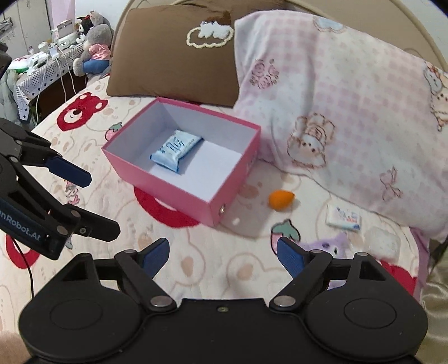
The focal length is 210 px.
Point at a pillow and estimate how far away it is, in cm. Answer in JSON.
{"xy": [173, 51], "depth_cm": 51.6}
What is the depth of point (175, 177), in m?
0.48
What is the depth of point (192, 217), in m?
0.41
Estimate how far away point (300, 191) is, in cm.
44.7
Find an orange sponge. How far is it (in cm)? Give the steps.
Position in the image: (280, 198)
Edge pixels: (268, 200), (293, 200)
Size in pixels = 293 - 268 = 25 px
Real size ≈ 5.1 cm
Distance from the camera = focal length * real size / size in pixels = 210 * 5.1 / 25 = 42.8 cm
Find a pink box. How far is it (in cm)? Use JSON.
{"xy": [213, 171], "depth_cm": 48.7}
